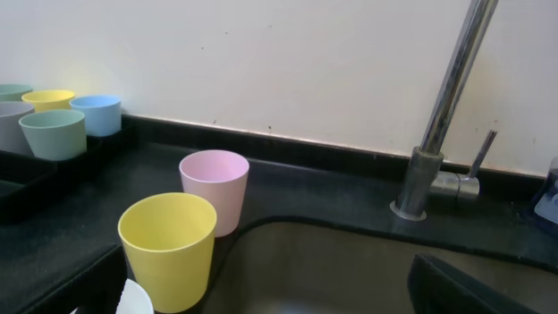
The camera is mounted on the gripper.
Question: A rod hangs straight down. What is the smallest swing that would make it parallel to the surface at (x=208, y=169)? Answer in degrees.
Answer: 17

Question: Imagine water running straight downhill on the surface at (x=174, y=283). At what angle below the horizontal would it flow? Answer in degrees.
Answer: 86

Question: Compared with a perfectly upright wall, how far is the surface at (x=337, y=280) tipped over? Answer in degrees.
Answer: 87

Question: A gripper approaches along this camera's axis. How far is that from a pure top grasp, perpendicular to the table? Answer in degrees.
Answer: 64

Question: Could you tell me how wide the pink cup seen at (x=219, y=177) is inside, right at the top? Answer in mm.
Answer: 64

